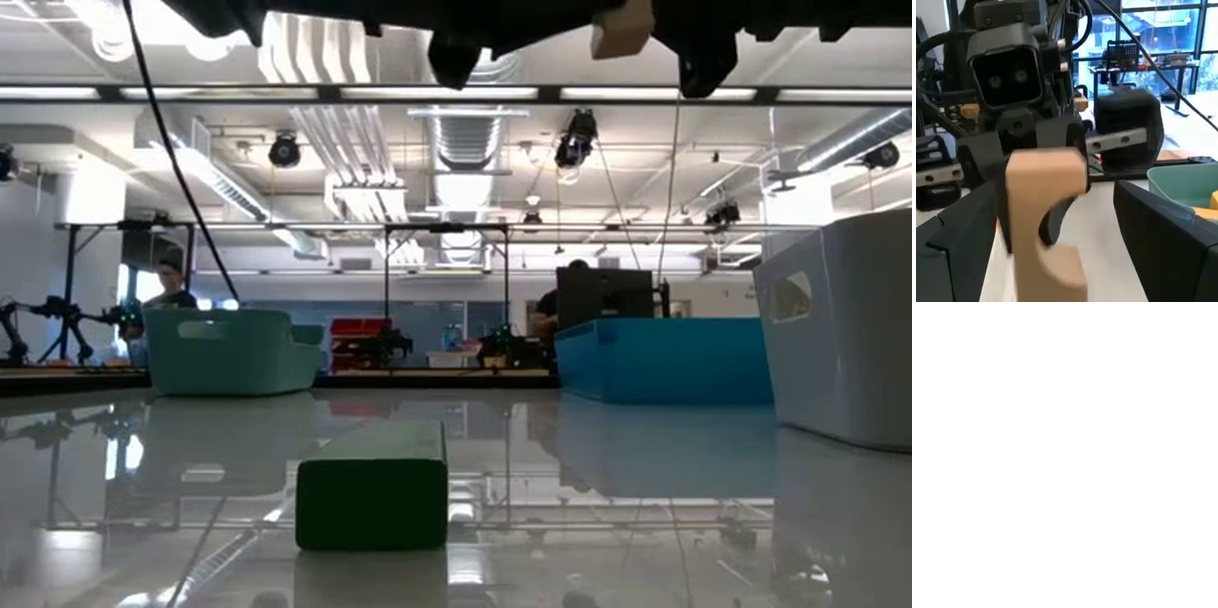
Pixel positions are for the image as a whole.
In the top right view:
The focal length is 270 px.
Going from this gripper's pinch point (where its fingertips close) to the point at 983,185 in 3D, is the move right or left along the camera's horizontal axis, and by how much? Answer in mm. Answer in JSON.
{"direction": "left", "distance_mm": 28}

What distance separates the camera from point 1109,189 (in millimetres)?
641

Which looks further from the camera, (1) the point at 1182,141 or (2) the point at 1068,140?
(1) the point at 1182,141

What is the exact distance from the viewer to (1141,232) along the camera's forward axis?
0.091 metres

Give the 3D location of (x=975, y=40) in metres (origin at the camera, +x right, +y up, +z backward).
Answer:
(-0.058, 0.070, -0.166)

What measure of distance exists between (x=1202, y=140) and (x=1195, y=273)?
350.1 cm

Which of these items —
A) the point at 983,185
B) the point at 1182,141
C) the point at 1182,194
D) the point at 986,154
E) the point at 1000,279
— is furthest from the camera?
the point at 1182,141

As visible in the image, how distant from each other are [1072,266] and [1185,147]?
10.468ft

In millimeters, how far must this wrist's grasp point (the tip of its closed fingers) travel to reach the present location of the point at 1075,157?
16

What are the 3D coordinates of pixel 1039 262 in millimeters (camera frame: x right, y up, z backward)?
(-12, -48, -115)

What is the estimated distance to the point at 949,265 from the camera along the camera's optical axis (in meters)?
0.054

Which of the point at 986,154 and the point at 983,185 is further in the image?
the point at 986,154

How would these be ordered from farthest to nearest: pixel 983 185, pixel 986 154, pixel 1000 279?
pixel 1000 279 → pixel 986 154 → pixel 983 185

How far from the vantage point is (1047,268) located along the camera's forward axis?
115 mm

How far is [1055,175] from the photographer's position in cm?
10.7

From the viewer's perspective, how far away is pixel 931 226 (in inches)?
2.50

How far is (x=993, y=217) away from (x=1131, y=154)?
13.2 cm

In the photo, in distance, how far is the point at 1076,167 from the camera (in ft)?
0.351

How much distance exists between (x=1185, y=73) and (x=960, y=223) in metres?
5.009

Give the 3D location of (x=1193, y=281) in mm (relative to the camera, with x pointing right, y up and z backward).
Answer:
(30, -31, -69)

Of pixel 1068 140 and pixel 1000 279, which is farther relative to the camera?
pixel 1000 279

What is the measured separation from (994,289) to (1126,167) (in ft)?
0.951

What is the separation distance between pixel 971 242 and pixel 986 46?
0.131 metres

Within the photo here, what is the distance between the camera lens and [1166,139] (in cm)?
329.4

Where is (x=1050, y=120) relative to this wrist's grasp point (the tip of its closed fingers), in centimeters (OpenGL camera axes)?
(-0.9, 3.7, -6.1)

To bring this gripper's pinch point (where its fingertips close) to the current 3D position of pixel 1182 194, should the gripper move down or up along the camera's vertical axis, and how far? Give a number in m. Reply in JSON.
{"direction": "down", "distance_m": 0.069}

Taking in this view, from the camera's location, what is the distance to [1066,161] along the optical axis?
0.110 meters
